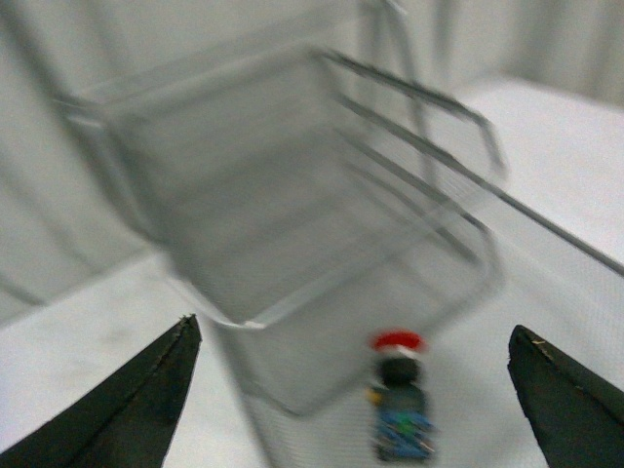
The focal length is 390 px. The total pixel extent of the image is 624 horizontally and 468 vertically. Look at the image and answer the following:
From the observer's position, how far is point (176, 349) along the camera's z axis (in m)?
0.09

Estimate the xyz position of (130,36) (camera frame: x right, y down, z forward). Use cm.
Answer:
(-18.5, -20.7, 39.3)

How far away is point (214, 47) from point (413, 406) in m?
0.41

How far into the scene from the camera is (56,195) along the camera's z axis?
1.482 feet

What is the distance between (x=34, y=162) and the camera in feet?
1.38

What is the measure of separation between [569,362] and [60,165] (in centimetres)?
50.2

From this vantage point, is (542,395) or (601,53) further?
(601,53)

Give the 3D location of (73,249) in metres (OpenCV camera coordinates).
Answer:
(-0.310, 0.012, 0.502)

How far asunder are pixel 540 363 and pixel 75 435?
0.301 feet

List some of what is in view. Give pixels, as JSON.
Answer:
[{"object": "button", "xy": [397, 340]}]

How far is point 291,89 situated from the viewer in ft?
1.64

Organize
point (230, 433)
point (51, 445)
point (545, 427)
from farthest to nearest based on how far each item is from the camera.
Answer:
point (230, 433)
point (545, 427)
point (51, 445)

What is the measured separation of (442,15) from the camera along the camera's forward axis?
58.0 centimetres

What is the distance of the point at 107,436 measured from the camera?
0.210 ft

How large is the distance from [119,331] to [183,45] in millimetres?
346

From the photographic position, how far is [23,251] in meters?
0.47

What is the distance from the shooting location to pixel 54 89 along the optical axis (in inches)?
15.40

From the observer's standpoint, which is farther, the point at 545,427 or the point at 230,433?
the point at 230,433
